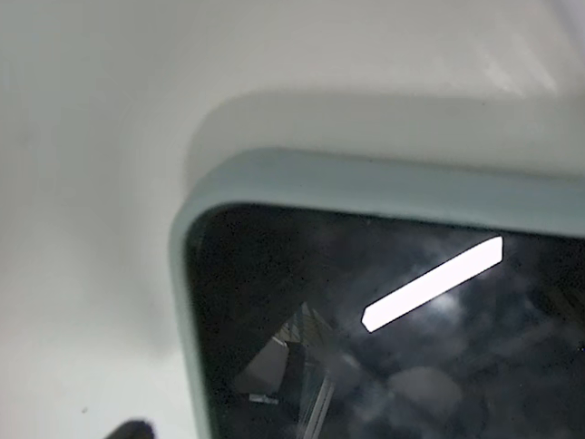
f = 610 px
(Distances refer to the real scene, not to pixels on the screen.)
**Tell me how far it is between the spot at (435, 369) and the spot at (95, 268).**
5.9 centimeters.

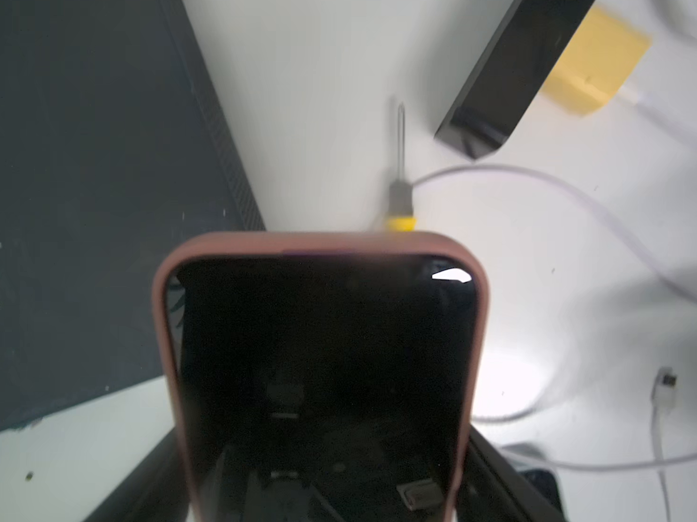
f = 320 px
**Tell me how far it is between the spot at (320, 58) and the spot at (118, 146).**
14.1 centimeters.

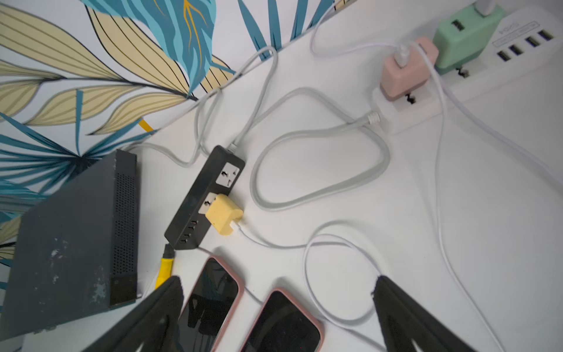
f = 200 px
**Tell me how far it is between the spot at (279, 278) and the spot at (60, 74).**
48.6 centimeters.

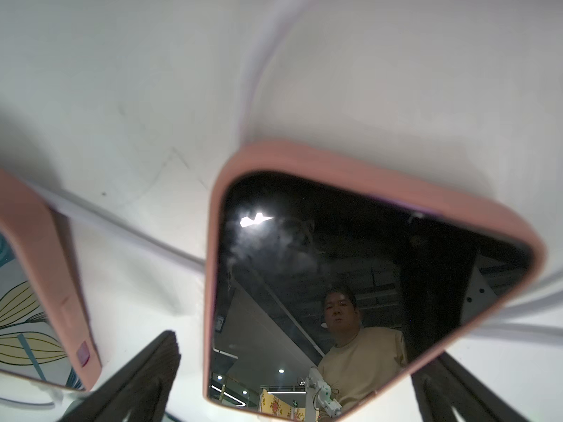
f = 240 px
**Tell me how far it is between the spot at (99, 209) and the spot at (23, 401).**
25.9 centimeters.

